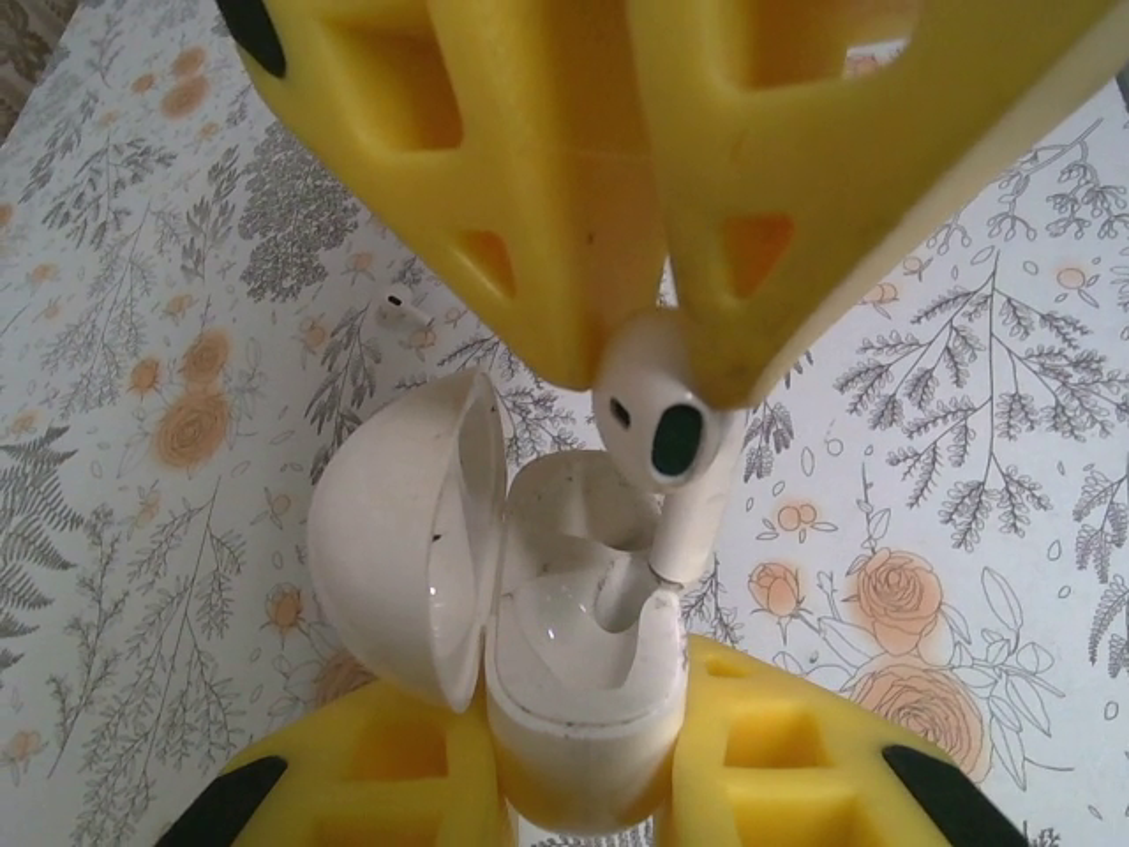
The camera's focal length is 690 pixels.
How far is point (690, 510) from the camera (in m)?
0.070
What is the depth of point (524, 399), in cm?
30.0
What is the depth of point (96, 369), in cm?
38.6
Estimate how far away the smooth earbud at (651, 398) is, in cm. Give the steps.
Real size ≈ 1.3 cm
Opposite edges: (617, 338), (696, 478)
Apparent size = √((696 - 617)² + (478 - 338)²) = 161 px
Distance = focal length × real size / apparent size = 690 × 1.3 / 161 = 5.6 cm
